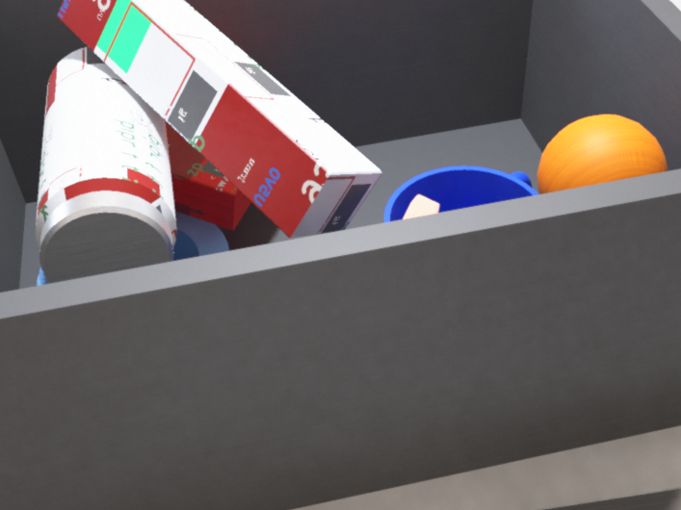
Depth-wise, which is further back, point (x=397, y=27) or the box at (x=221, y=102)? Point (x=397, y=27).
Depth-wise, which is further back, point (x=421, y=6) or the jar at (x=101, y=175)? Point (x=421, y=6).
Depth-wise, which is further back, point (x=574, y=15) or point (x=433, y=350)? Point (x=574, y=15).
Depth-wise, which is further back, point (x=275, y=401) or point (x=515, y=18)? Point (x=515, y=18).
Give me the depth of point (x=58, y=86). (in cm) Round it. It's 47 centimeters away.
I want to know how far the box at (x=221, y=102) is from point (x=515, y=18). (in cm) Round it. About 28 centimeters.
